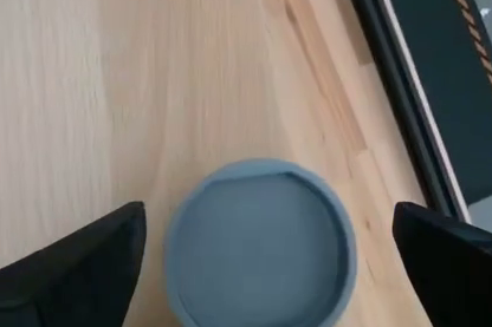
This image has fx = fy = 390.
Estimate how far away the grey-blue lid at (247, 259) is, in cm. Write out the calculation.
Real size ~ 6.4 cm
Opposite edges: (164, 259), (355, 259)
Size in the image = 355 - 164 = 191 px
Distance = focal length * real size / size in the image = 390 * 6.4 / 191 = 13.1 cm
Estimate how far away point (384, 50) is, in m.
0.357
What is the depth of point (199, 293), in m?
0.122
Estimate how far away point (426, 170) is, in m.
0.355
